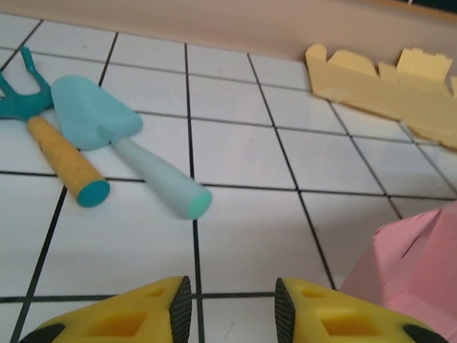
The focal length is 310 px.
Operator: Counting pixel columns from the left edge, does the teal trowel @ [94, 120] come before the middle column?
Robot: yes
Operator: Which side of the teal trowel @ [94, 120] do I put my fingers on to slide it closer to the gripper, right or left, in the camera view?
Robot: left
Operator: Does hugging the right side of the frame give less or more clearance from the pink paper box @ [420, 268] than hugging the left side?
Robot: less
